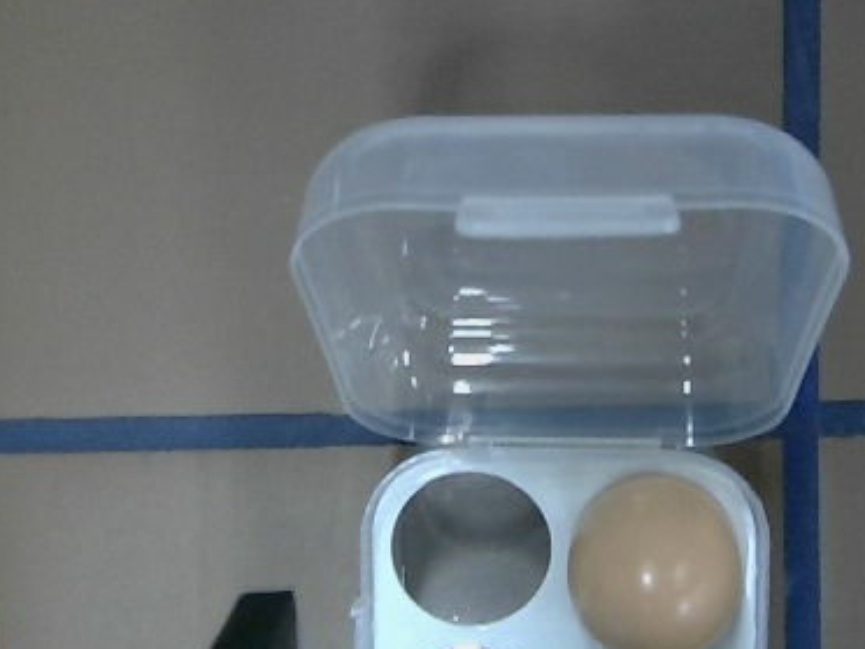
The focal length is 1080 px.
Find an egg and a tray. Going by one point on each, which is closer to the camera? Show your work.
Egg: pixel (649, 568), depth ≈ 24.5 cm
Tray: pixel (566, 638), depth ≈ 27.4 cm
Comparison: 24.5 < 27.4
Closer to the camera: egg
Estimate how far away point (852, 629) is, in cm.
30.4
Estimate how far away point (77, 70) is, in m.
0.298
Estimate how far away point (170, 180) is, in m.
0.300
